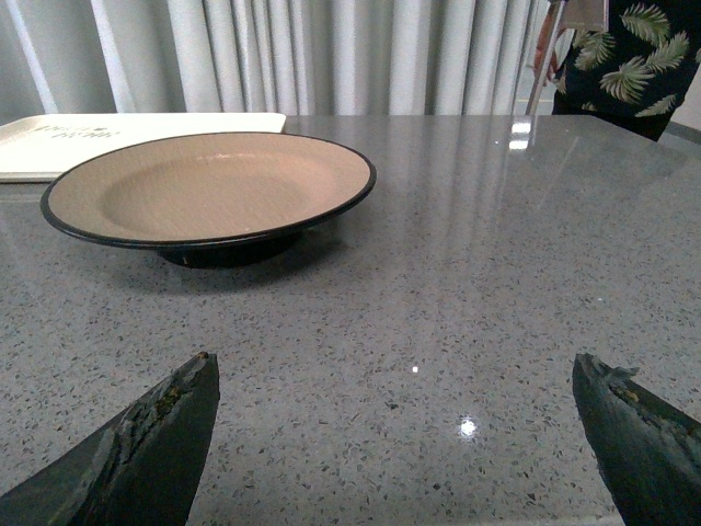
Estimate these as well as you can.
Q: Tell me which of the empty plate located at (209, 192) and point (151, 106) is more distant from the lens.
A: point (151, 106)
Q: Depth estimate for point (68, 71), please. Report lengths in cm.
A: 68.6
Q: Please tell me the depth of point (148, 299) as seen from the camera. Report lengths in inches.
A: 10.3
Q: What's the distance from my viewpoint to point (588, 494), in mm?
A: 155
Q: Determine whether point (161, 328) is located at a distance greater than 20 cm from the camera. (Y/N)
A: Y
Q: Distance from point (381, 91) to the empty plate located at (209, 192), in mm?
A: 465
